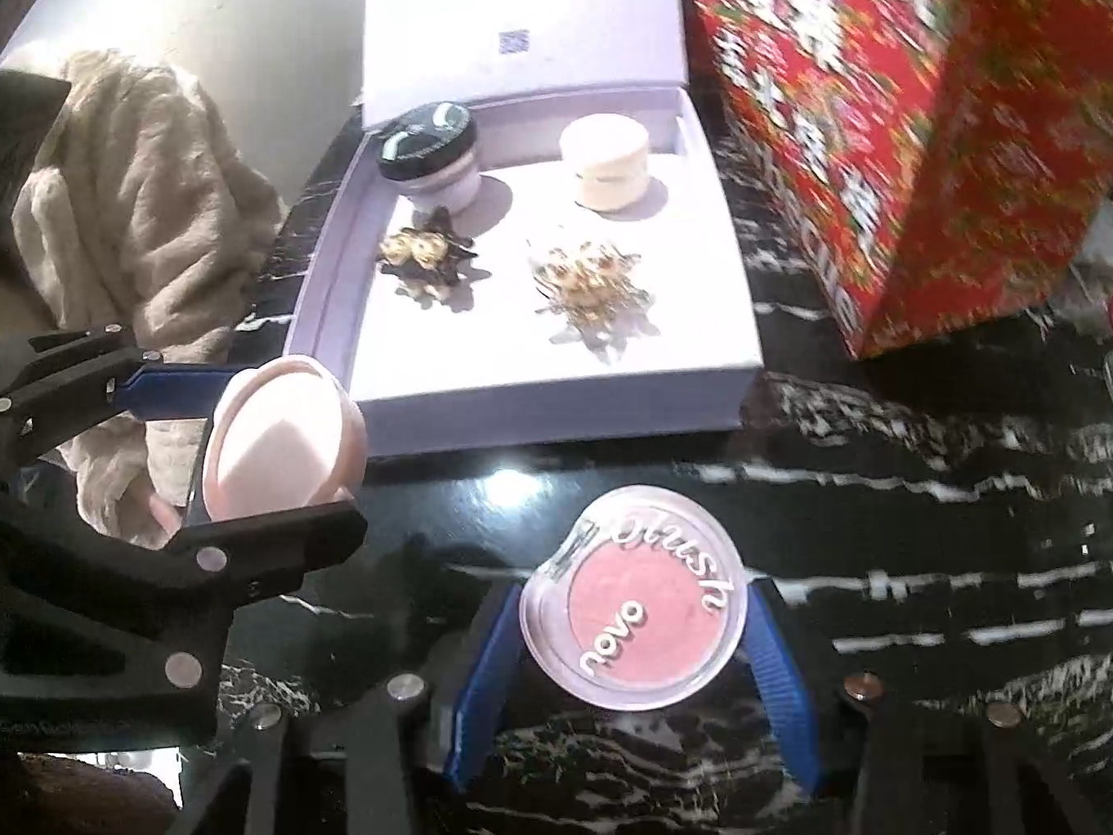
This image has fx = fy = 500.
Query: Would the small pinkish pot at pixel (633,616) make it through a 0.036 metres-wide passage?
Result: no
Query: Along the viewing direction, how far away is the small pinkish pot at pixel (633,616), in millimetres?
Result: 115 millimetres
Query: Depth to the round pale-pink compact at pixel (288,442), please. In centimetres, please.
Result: 12.1 centimetres
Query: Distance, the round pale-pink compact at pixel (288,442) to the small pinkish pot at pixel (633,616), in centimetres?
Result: 10.8 centimetres
